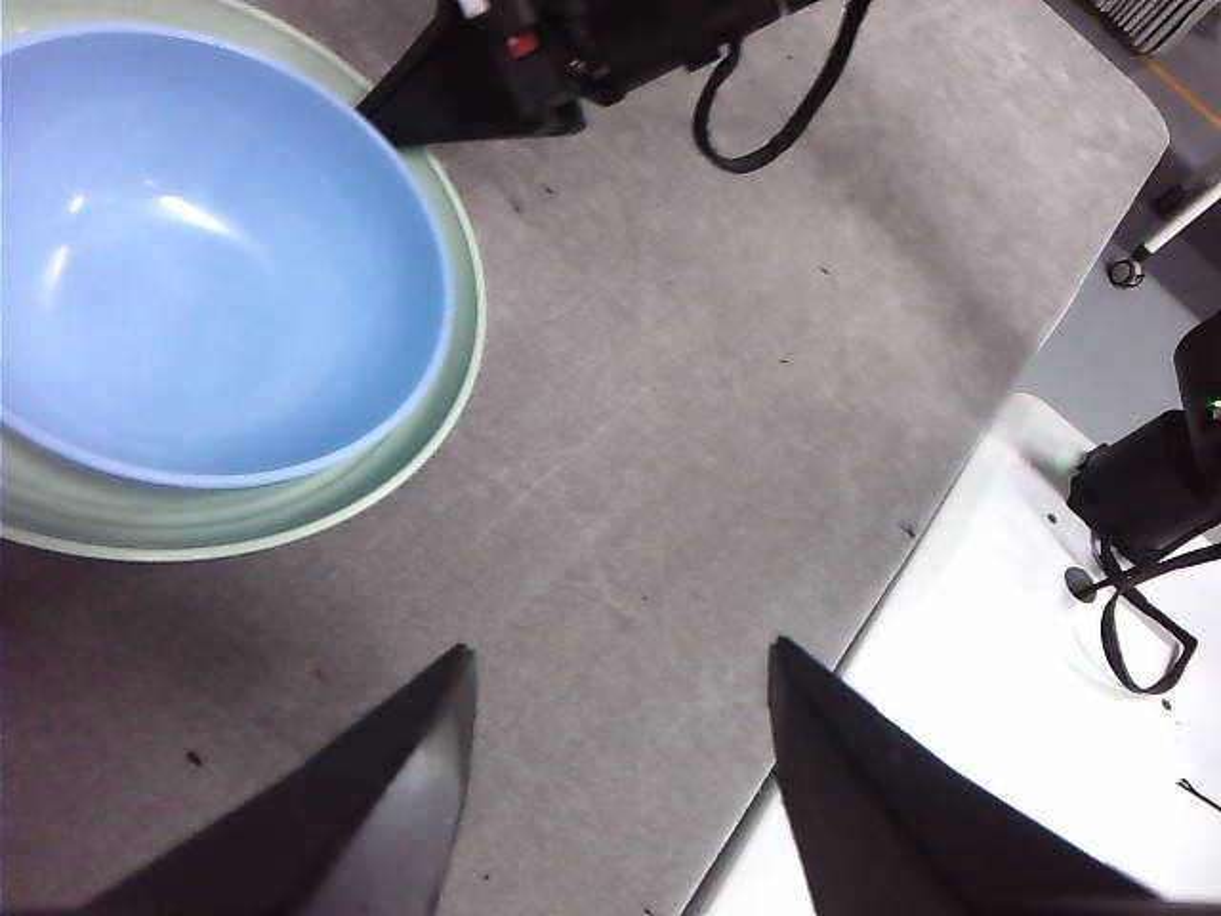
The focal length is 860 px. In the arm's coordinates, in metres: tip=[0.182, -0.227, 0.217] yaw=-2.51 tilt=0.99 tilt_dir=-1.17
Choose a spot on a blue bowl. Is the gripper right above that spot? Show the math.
Blue bowl: pixel (226, 291)
Where the gripper would land: (424, 878)
Error right in the picture ≈ -0.097 m
Error up in the picture ≈ 0.172 m
Picture right, in the arm's axes = (cos(yaw), sin(yaw)) = (cos(-2.51), sin(-2.51)) = (-0.807, -0.590)
Picture up, in the arm's axes = (-sin(yaw), cos(yaw)) = (0.590, -0.807)
Move = error right × picture right + error up × picture up = -0.097 × (-0.807, -0.590) + 0.172 × (0.590, -0.807) = (0.180, -0.082) m
Target = tip + move = (0.182, -0.227) + (0.180, -0.082) = (0.362, -0.309) m
Distance to move = √(0.180² + (-0.082)²) = 0.198 m
Lined up (within 0.02 m)? 0.198 ≥ 0.02, so no
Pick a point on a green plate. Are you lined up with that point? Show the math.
Green plate: pixel (65, 506)
Where the gripper would land: (424, 878)
Error right in the picture ≈ -0.117 m
Error up in the picture ≈ 0.079 m
Picture right, in the arm's axes = (cos(yaw), sin(yaw)) = (cos(-2.51), sin(-2.51)) = (-0.807, -0.590)
Picture up, in the arm's axes = (-sin(yaw), cos(yaw)) = (0.590, -0.807)
Move = error right × picture right + error up × picture up = -0.117 × (-0.807, -0.590) + 0.079 × (0.590, -0.807) = (0.141, 0.005) m
Target = tip + move = (0.182, -0.227) + (0.141, 0.005) = (0.323, -0.222) m
Distance to move = √(0.141² + 0.005²) = 0.141 m
Lined up (within 0.02 m)? 0.141 ≥ 0.02, so no
